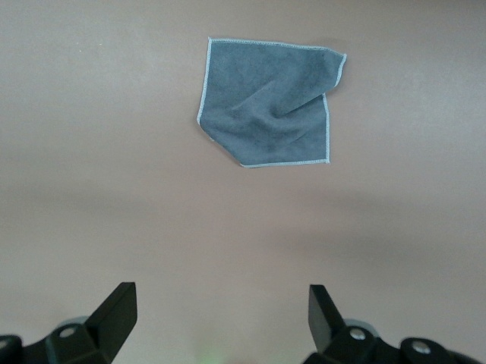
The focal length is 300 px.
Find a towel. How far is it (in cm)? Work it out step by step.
Pixel: (263, 110)
Edges: (202, 94), (328, 113)
Span in the image = √((328 - 202)² + (113 - 94)²) = 127 px
Actual span ≈ 22.9 cm
Distance from the camera = focal length × actual span / span in the image = 300 × 22.9 / 127 = 54.1 cm
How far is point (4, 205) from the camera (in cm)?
58.3
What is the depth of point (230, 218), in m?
0.57
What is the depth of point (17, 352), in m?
0.10
